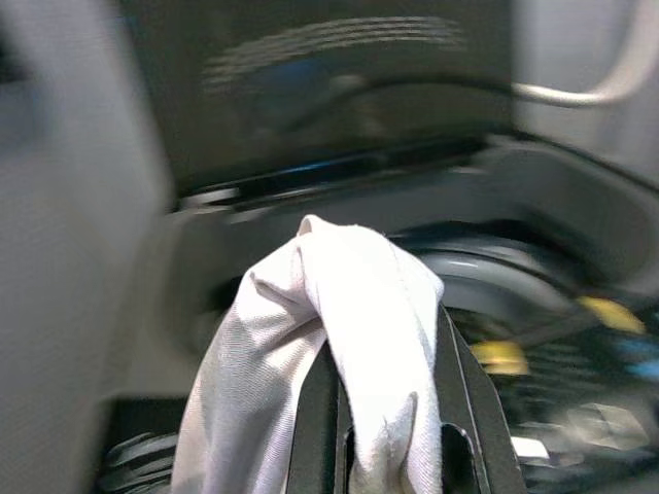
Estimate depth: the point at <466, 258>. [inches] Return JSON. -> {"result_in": 20.7}
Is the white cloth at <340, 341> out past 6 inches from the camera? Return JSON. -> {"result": false}
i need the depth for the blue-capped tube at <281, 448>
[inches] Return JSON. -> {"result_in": null}
